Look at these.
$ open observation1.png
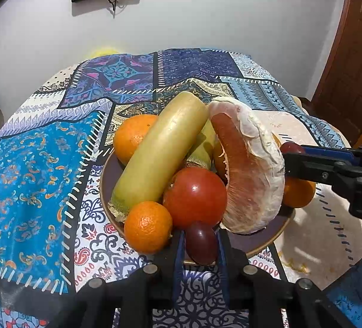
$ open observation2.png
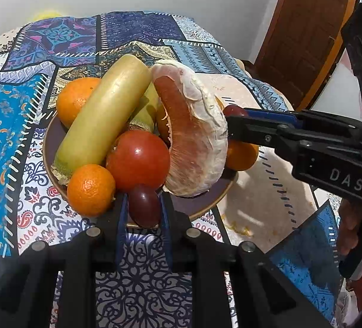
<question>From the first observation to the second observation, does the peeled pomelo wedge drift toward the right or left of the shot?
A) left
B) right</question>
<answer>A</answer>
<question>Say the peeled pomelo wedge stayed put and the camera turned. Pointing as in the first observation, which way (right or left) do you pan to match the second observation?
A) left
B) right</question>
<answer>B</answer>
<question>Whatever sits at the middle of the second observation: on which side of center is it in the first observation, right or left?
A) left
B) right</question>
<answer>B</answer>
